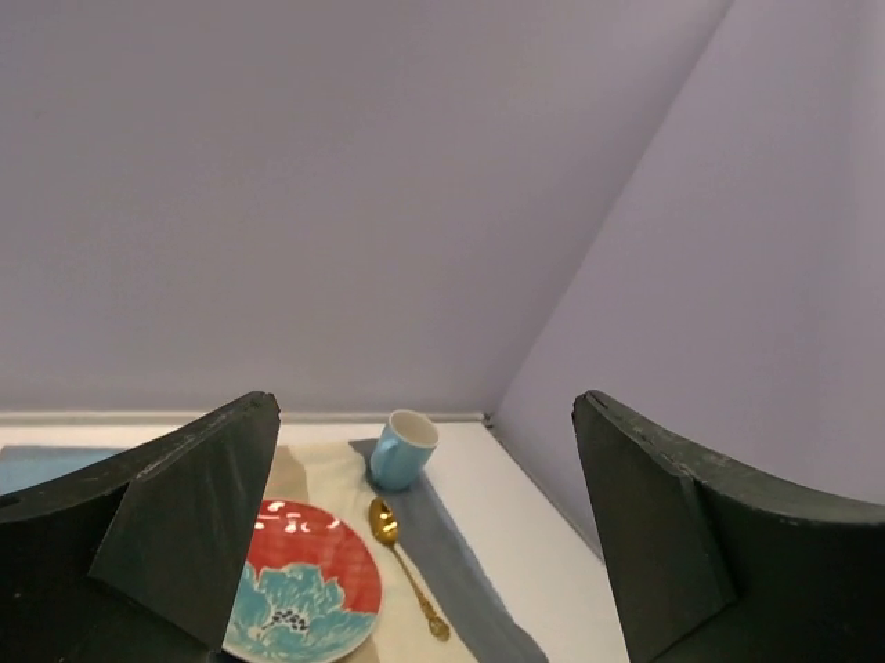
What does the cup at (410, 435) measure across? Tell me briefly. The cup at (410, 435): about 2.9 inches.
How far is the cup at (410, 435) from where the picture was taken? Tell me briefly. It's 32.3 inches away.
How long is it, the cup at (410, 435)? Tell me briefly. 4.7 inches, roughly.
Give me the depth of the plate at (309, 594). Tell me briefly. The depth is 23.1 inches.
